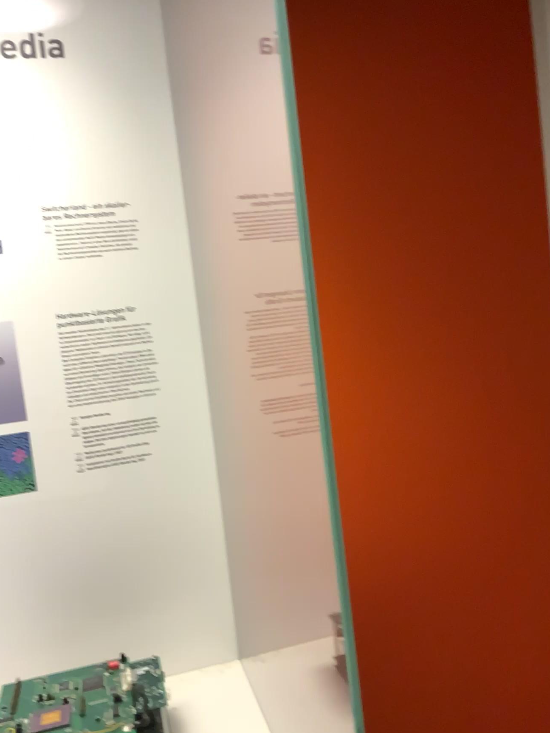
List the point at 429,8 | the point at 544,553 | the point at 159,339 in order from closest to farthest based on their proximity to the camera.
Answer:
1. the point at 159,339
2. the point at 429,8
3. the point at 544,553

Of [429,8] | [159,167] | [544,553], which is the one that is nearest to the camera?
[159,167]

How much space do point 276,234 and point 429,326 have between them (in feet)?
1.84

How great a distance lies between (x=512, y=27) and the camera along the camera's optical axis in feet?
3.92

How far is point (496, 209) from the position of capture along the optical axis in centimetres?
121

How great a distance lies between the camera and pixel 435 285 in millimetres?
1175

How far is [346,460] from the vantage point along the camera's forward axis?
3.77 feet

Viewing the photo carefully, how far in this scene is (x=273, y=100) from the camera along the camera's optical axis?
0.66 meters

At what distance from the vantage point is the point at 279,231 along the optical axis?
691mm

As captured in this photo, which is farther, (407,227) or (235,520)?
(407,227)

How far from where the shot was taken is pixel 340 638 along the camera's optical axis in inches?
41.7

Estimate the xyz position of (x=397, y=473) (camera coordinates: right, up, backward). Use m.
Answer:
(0.21, -0.19, -1.18)

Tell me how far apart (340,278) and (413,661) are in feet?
2.25

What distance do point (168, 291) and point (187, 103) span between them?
8.7 inches

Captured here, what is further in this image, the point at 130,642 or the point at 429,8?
the point at 429,8

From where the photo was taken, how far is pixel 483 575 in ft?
4.07

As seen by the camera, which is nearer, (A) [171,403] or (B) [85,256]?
(B) [85,256]

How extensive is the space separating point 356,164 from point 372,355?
0.32 meters

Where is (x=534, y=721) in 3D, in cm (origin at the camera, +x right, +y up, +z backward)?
(49, -67, -129)

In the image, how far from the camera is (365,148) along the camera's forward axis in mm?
1119

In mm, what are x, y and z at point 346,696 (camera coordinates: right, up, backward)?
(101, -463, -960)

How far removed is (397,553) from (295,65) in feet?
2.76

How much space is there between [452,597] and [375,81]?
91cm
